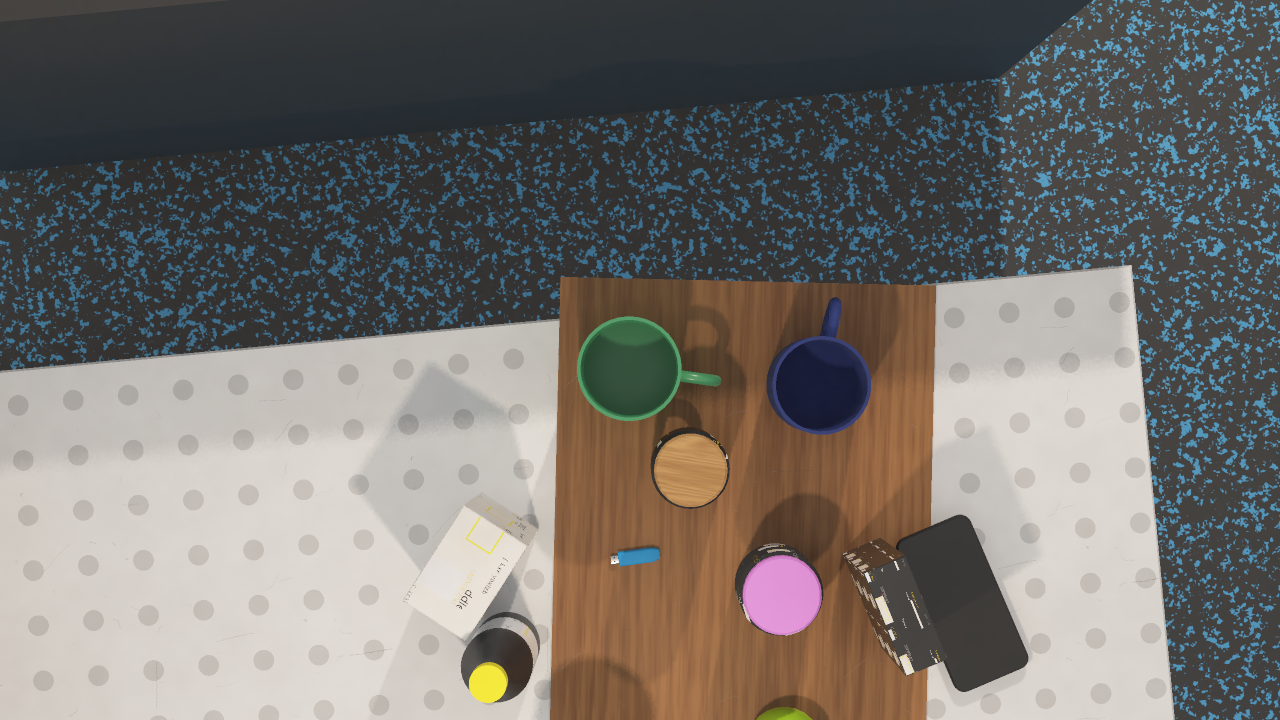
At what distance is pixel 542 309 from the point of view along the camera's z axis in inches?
96.97

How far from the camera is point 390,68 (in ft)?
6.43

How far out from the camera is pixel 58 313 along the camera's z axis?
2464mm

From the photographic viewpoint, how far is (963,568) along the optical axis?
6.011 ft

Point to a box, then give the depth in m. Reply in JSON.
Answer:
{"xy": [470, 565], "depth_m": 1.664}

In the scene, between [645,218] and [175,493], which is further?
[645,218]

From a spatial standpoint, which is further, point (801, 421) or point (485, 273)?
point (485, 273)

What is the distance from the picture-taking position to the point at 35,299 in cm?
246.5

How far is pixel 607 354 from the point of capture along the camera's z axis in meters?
1.84

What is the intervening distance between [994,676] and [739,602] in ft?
0.83

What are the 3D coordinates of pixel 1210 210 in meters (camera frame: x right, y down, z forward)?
(0.694, -0.182, 2.462)

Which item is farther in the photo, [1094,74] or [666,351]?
[1094,74]

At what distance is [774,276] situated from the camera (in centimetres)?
246.2

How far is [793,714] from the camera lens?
179.5 cm

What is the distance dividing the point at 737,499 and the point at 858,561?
148 millimetres

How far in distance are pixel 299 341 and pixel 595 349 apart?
72.9 cm

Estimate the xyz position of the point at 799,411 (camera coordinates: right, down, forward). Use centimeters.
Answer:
(14.5, 4.7, 183.7)

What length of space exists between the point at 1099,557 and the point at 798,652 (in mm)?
288
